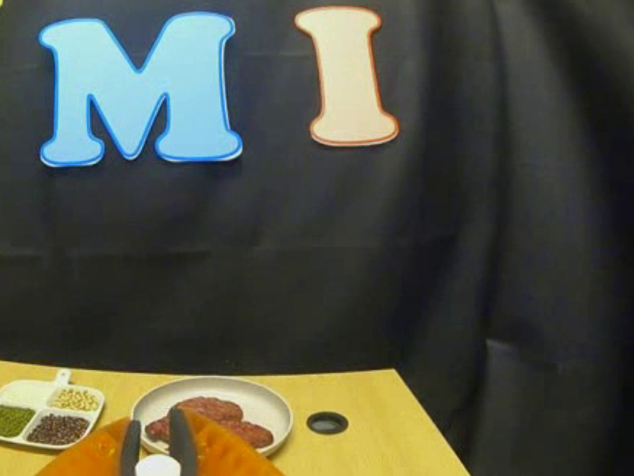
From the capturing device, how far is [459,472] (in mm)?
484

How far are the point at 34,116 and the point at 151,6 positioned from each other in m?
0.309

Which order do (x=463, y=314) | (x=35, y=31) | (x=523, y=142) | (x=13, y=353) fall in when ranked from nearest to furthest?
(x=35, y=31) < (x=13, y=353) < (x=523, y=142) < (x=463, y=314)

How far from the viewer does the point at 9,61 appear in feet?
2.118

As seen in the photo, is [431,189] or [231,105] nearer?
[231,105]

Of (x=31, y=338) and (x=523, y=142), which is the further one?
(x=523, y=142)

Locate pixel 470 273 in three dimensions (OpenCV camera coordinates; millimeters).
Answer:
(311, 78, 912)

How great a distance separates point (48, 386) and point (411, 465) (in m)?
0.500

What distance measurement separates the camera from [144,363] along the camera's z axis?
31.73 inches

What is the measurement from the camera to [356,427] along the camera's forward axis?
23.00 inches

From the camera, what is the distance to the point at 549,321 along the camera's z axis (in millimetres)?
806

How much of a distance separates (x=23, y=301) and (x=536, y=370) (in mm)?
971

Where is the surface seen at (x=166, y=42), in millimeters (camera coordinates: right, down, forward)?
(-237, -388, 725)

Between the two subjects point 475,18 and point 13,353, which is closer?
point 13,353

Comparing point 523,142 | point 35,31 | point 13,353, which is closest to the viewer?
point 35,31

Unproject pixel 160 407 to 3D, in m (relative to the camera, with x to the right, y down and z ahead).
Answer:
(-0.191, 0.257, 0.564)

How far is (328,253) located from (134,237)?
0.345m

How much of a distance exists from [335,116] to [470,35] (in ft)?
1.213

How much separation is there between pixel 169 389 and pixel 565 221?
735 millimetres

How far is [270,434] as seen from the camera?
1.726 feet

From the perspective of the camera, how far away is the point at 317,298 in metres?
0.866

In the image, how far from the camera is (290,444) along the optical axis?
1.755ft

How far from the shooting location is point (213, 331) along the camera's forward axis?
0.830 m
